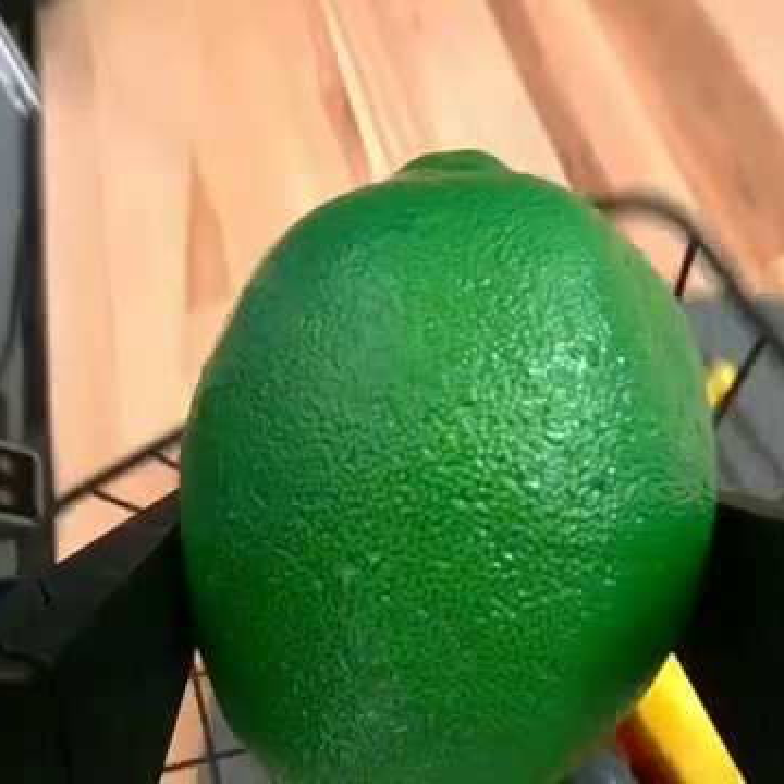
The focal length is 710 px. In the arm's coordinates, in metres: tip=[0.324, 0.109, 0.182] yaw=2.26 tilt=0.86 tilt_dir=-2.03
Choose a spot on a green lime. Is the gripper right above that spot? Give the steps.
Green lime: at (451, 467)
Spot straight below the gripper: (419, 511)
Offset right in the picture ≈ 0.017 m
Offset up in the picture ≈ -0.005 m (measured parallel to the ground, though from here the point appears above the landing spot)
Picture right, in the arm's axes = (cos(yaw), sin(yaw)) = (cos(2.26), sin(2.26)) = (-0.636, 0.772)
Picture up, in the arm's axes = (-sin(yaw), cos(yaw)) = (-0.772, -0.636)
Move = offset right · picture right + offset up · picture up = 0.017 · (-0.636, 0.772) + (-0.005) · (-0.772, -0.636) = (-0.007, 0.016) m
Target = tip + move = (0.324, 0.109) + (-0.007, 0.016) = (0.317, 0.125) m
Length of the move = √((-0.007)² + 0.016²) = 0.017 m
Lined up (within 0.02 m)? 0.017 < 0.02, so yes
